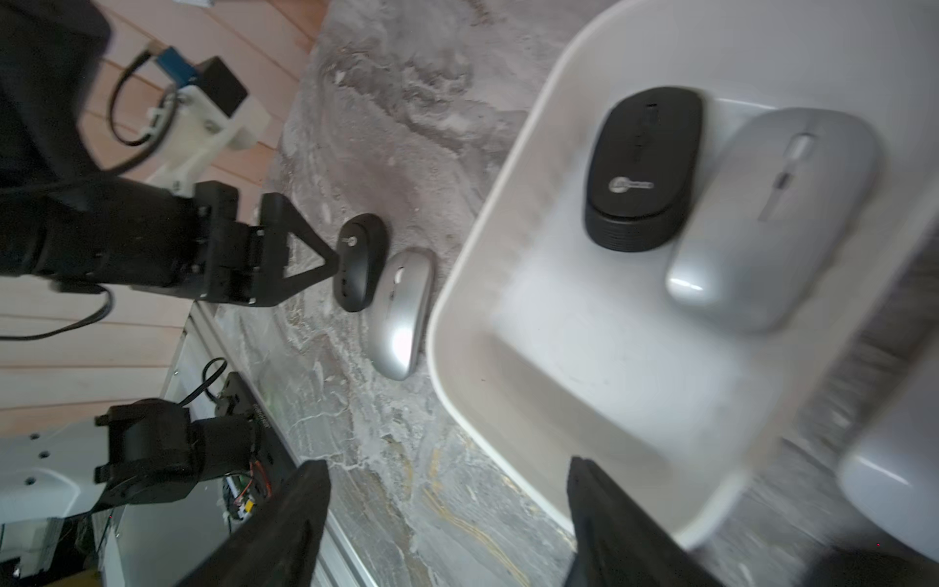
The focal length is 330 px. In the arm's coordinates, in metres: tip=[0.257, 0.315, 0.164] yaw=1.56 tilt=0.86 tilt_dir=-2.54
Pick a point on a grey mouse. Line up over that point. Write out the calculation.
Grey mouse: pixel (787, 190)
Spot straight below the gripper: (577, 414)
Offset right in the picture ~ 0.111 m
Offset up in the picture ~ 0.108 m
Picture right, in the arm's axes = (cos(yaw), sin(yaw)) = (cos(1.56), sin(1.56)) = (0.011, 1.000)
Picture up, in the arm's axes = (-sin(yaw), cos(yaw)) = (-1.000, 0.011)
Move = offset right * picture right + offset up * picture up = 0.111 * (0.011, 1.000) + 0.108 * (-1.000, 0.011) = (-0.107, 0.112) m
New position = tip + move = (0.257, 0.315) + (-0.107, 0.112) = (0.150, 0.427) m
Distance to move = sqrt((-0.107)**2 + 0.112**2) = 0.155 m
Lined up to begin with (within 0.02 m)? 0.155 >= 0.02, so no
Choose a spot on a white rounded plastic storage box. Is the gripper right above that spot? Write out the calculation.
White rounded plastic storage box: pixel (575, 365)
Spot straight below the gripper: (577, 414)
Offset right in the picture ~ 0.001 m
Offset up in the picture ~ 0.029 m
Picture right, in the arm's axes = (cos(yaw), sin(yaw)) = (cos(1.56), sin(1.56)) = (0.011, 1.000)
Picture up, in the arm's axes = (-sin(yaw), cos(yaw)) = (-1.000, 0.011)
Move = offset right * picture right + offset up * picture up = 0.001 * (0.011, 1.000) + 0.029 * (-1.000, 0.011) = (-0.029, 0.001) m
New position = tip + move = (0.257, 0.315) + (-0.029, 0.001) = (0.228, 0.316) m
Distance to move = sqrt((-0.029)**2 + 0.001**2) = 0.029 m
Lined up (within 0.02 m)? 0.029 >= 0.02, so no
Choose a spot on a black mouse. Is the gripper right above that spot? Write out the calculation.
Black mouse: pixel (363, 233)
Spot straight below the gripper: (577, 414)
Offset right in the picture ~ -0.183 m
Offset up in the picture ~ 0.144 m
Picture right, in the arm's axes = (cos(yaw), sin(yaw)) = (cos(1.56), sin(1.56)) = (0.011, 1.000)
Picture up, in the arm's axes = (-sin(yaw), cos(yaw)) = (-1.000, 0.011)
Move = offset right * picture right + offset up * picture up = -0.183 * (0.011, 1.000) + 0.144 * (-1.000, 0.011) = (-0.146, -0.181) m
New position = tip + move = (0.257, 0.315) + (-0.146, -0.181) = (0.111, 0.134) m
Distance to move = sqrt((-0.146)**2 + (-0.181)**2) = 0.233 m
Lined up (within 0.02 m)? 0.233 >= 0.02, so no
